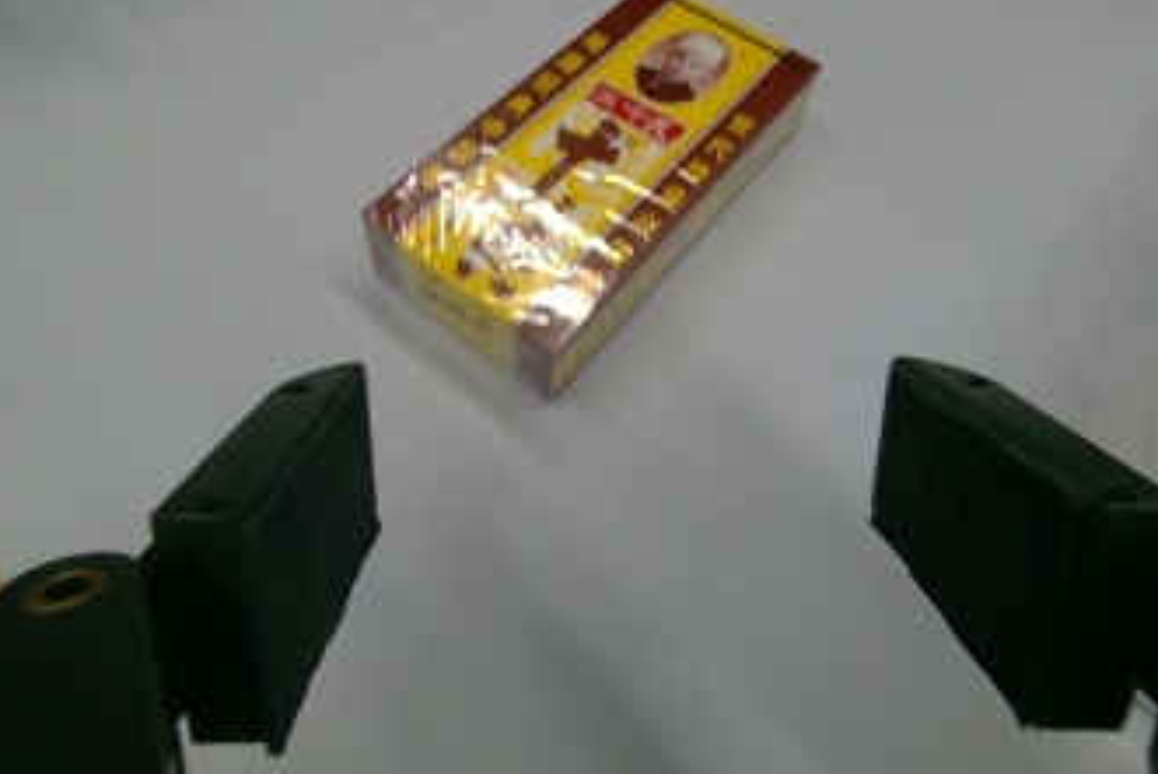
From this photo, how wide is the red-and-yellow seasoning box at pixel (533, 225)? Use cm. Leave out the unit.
6.0
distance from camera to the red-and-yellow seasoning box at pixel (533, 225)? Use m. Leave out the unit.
0.175
